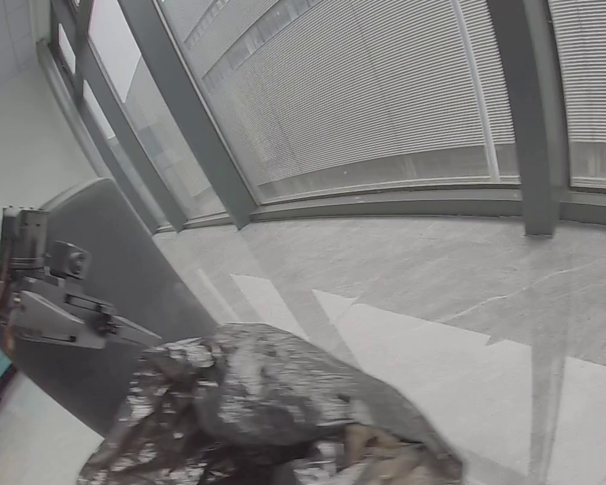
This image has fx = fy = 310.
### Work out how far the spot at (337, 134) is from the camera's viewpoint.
roughly 1071 mm

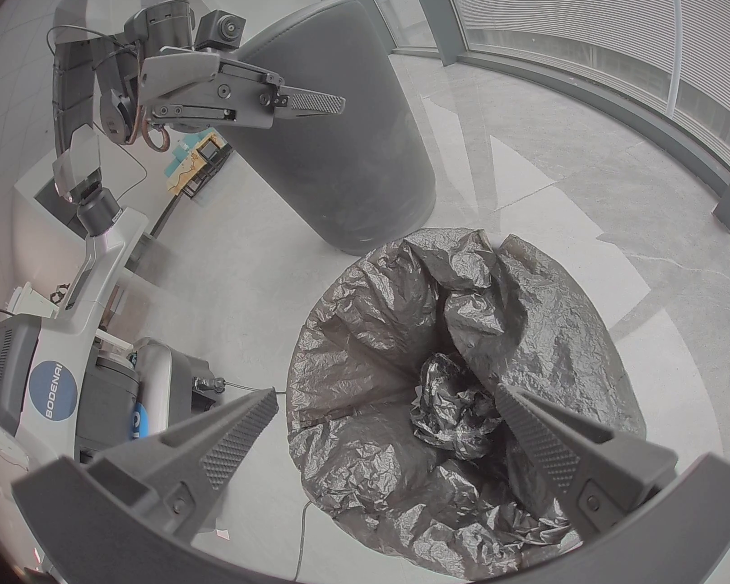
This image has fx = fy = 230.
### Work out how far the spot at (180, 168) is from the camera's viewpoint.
roughly 2162 mm

